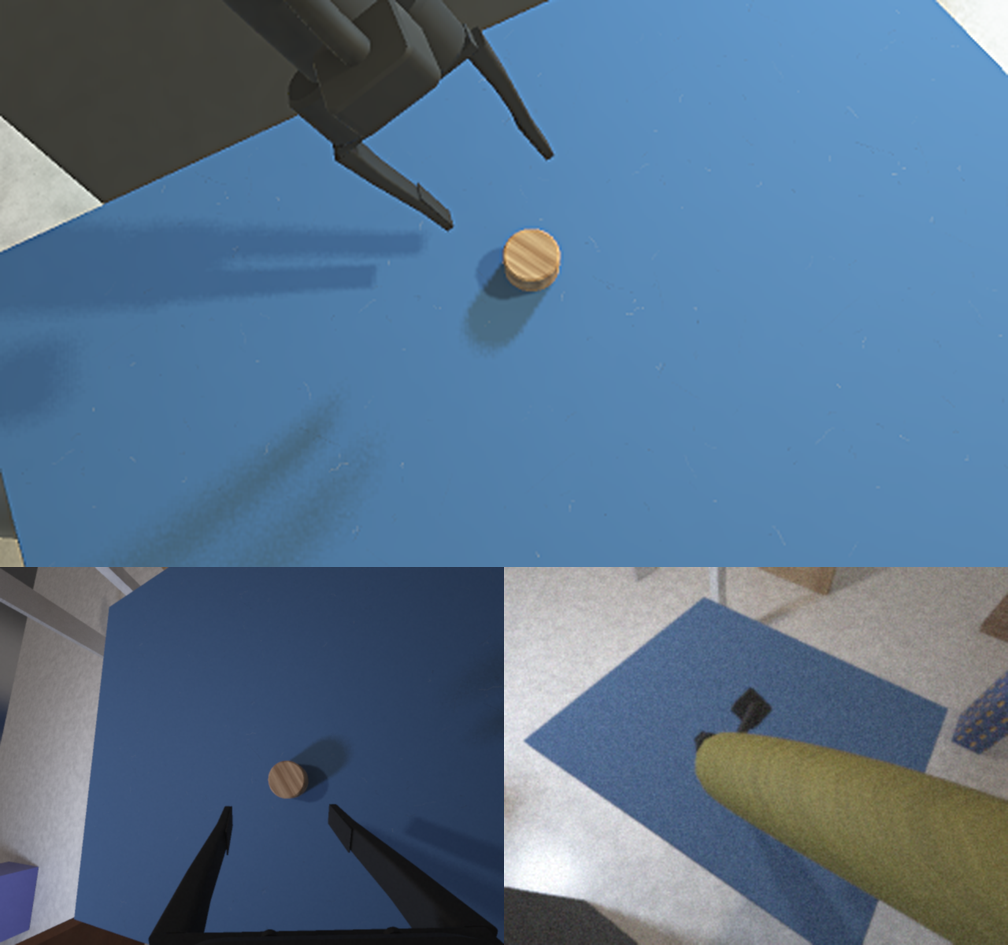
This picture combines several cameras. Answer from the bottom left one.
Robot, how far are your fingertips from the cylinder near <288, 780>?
Something like 6.0 centimeters.
